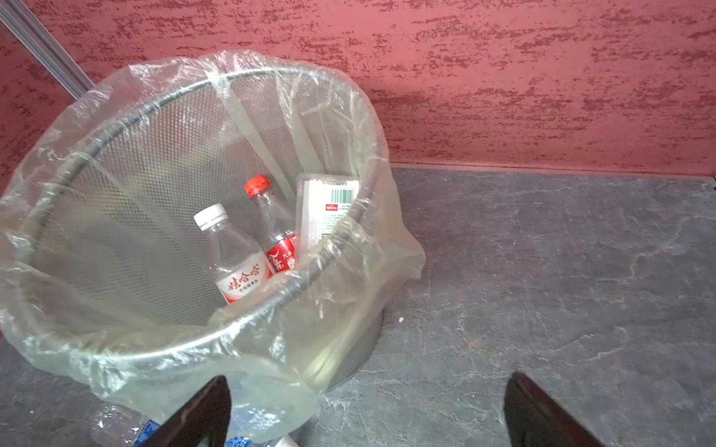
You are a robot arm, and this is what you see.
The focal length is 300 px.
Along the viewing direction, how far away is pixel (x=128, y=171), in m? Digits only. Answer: 0.294
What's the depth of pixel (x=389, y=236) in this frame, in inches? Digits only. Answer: 7.8
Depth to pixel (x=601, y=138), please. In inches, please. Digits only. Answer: 18.7
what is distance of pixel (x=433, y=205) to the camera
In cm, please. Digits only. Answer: 52.3
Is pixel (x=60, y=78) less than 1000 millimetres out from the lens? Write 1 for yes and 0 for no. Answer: 1
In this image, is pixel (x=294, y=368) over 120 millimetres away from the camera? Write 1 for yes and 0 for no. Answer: 1
